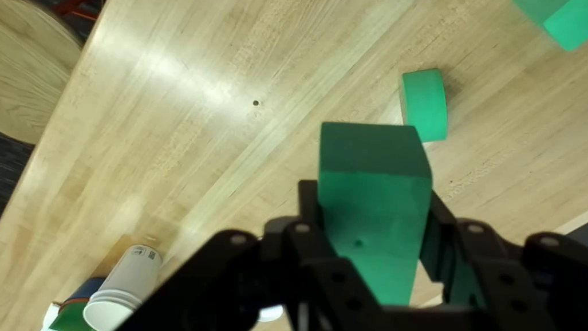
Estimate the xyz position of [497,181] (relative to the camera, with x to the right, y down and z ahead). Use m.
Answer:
(0.243, 0.019, 0.506)

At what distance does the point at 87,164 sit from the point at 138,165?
2.73 inches

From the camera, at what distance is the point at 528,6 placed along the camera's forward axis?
353 mm

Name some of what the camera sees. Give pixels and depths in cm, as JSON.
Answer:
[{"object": "green half-round", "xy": [426, 104], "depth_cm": 41.4}, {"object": "green block", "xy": [378, 229], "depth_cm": 14.7}]

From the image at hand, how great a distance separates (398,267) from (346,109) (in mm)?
331

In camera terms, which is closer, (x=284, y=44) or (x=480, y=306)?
(x=480, y=306)

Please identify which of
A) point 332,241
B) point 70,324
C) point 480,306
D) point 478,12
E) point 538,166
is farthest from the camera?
point 70,324

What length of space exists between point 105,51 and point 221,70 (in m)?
0.127

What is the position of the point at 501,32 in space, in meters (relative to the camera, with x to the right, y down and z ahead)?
(0.199, -0.127, 0.405)

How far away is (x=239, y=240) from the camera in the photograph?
0.381 ft

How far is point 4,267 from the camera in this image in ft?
2.272

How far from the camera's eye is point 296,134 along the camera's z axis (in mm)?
492

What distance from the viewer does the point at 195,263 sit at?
10.6 centimetres

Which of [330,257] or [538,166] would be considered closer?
[330,257]

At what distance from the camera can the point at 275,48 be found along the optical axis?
17.06 inches

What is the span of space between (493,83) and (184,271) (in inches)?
16.56

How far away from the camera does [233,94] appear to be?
0.468 m

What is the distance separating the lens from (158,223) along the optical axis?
60.0 centimetres
